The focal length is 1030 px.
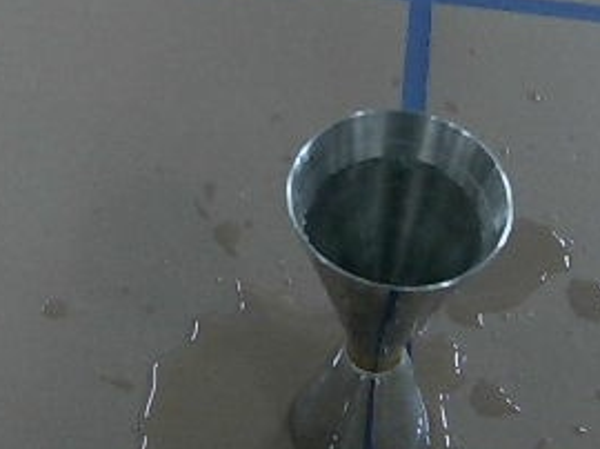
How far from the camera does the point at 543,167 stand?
371mm

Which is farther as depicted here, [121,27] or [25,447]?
[121,27]

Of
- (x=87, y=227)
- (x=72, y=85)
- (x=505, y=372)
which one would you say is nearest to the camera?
(x=505, y=372)

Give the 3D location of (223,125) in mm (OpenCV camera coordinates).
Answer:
(-28, -36, 376)

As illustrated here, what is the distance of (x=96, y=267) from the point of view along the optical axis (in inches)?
13.40

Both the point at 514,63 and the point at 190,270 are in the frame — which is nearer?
the point at 190,270

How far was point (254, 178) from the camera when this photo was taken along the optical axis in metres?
0.363

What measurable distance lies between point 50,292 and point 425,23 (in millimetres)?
183

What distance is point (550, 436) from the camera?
315mm

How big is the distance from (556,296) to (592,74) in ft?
0.340

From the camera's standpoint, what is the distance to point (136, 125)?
375 millimetres

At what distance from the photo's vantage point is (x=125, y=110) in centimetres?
37.9

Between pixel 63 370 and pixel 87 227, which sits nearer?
pixel 63 370

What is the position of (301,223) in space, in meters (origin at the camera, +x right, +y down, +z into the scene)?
(0.000, 0.000, 0.226)

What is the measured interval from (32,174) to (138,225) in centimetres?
4.4

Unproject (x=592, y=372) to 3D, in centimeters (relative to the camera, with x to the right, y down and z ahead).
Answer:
(9.0, 4.5, 32.7)

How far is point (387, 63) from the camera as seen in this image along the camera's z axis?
1.303 feet

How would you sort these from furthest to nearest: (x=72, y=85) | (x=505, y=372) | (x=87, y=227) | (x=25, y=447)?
(x=72, y=85) → (x=87, y=227) → (x=505, y=372) → (x=25, y=447)

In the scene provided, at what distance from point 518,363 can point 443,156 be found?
11.6 centimetres

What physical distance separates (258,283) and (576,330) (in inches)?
4.04

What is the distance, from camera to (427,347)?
0.329 m

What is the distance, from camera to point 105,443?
30.7 cm

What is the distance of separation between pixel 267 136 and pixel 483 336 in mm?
105
